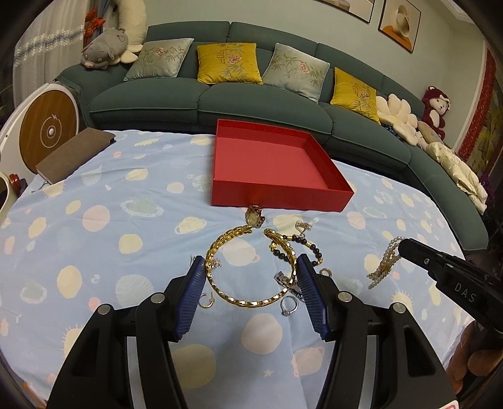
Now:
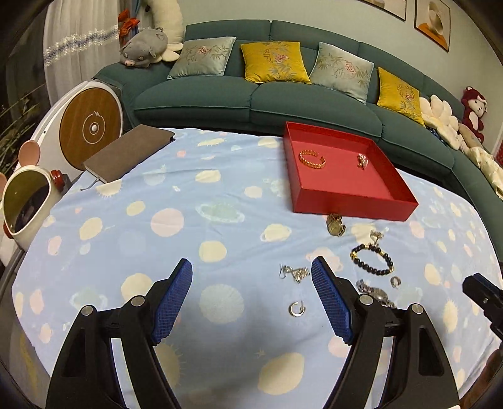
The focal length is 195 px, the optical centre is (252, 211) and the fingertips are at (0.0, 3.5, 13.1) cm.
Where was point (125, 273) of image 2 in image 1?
[60, 266]
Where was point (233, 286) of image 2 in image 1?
[145, 276]
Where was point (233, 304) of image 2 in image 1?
[143, 293]
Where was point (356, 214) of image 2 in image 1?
[281, 205]
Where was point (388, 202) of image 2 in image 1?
[318, 191]
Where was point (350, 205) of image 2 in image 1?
[274, 196]
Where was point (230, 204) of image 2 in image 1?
[152, 199]
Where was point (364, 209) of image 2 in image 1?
[291, 199]
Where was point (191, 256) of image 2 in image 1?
[112, 248]
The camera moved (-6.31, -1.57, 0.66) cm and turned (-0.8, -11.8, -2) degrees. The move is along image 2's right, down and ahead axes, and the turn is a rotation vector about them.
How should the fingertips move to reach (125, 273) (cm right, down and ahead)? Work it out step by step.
In image 1: (60, 266)
Lens distortion: too large to triangulate
Depth ≈ 20.0 cm
Right of the camera ≈ -16.0 cm
Down from the camera ≈ 7.9 cm
From the fingertips = (right, down, depth) - fingertips = (-16.0, 7.9, 20.0) - (0.0, 3.5, 13.1) = (-16.0, 4.4, 6.9) cm
Between the fingers? no
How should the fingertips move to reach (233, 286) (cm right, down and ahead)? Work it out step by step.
In image 1: (145, 276)
Lens distortion: too large to triangulate
Depth ≈ 20.9 cm
Right of the camera ≈ -2.2 cm
Down from the camera ≈ 8.5 cm
From the fingertips = (right, down, depth) - fingertips = (-2.2, 8.5, 20.9) - (0.0, 3.5, 13.1) = (-2.2, 5.0, 7.8) cm
Between the fingers? no
